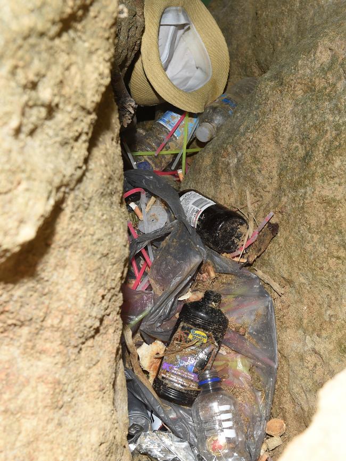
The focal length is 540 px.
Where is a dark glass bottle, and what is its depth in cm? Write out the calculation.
Position in the image: (191, 349)
Opposite edges: (170, 400), (214, 291)
Size in pixels = √((214 - 170)² + (400 - 291)²) = 118 px
True size ≈ 17.6 cm
Distance = focal length · true size / size in pixels = 540 · 17.6 / 118 = 80.5 cm
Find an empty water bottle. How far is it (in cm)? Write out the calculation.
Position in the image: (159, 136)
Opposite edges: (136, 157), (194, 114)
Size in pixels = √((194 - 136)² + (157 - 114)²) = 72 px
True size ≈ 14.3 cm
Distance = focal length · true size / size in pixels = 540 · 14.3 / 72 = 107.2 cm
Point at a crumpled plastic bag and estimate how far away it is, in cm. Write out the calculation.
Position in the image: (164, 409)
Opposite edges: (125, 375), (196, 439)
Size in pixels = √((196 - 125)² + (439 - 375)²) = 96 px
True size ≈ 14.3 cm
Distance = focal length · true size / size in pixels = 540 · 14.3 / 96 = 80.4 cm
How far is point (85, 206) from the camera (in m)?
0.56
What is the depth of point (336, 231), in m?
0.75
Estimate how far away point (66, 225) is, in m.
0.55
